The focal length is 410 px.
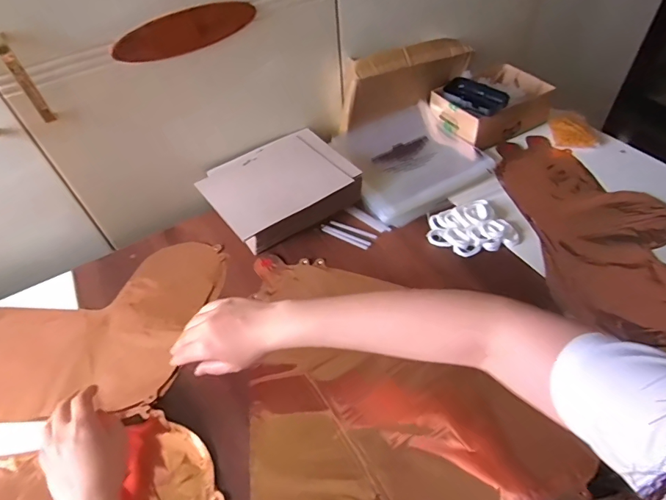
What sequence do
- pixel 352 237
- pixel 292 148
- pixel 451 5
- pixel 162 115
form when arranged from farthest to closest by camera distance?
pixel 451 5 → pixel 162 115 → pixel 292 148 → pixel 352 237

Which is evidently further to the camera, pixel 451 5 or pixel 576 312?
pixel 451 5

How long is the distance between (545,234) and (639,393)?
37.7 cm

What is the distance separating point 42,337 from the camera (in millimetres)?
546

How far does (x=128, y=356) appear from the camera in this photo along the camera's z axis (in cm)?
51.6

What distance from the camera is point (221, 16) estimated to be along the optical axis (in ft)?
1.766

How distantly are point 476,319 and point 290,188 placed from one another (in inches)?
15.13

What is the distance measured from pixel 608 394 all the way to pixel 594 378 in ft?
0.040

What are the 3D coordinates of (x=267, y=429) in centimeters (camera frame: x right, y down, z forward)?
(-7.1, 19.4, 44.4)

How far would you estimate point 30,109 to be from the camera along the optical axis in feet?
1.653

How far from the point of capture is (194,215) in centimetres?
69.7

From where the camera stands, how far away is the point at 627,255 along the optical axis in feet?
1.881

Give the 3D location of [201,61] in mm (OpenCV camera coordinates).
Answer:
(-246, -353, 770)

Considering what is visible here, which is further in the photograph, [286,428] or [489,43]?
[489,43]

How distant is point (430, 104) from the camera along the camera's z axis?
0.759 metres

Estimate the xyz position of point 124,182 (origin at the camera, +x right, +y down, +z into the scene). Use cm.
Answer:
(-31.7, -10.2, 62.5)

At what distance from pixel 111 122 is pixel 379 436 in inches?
21.96

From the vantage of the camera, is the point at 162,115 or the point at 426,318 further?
the point at 162,115

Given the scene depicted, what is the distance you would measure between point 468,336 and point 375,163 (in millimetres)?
424

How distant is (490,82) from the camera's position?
753mm

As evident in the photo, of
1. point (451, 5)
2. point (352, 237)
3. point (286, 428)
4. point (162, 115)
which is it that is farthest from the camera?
point (451, 5)

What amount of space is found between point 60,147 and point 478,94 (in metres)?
0.660

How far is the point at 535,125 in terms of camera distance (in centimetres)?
75.3
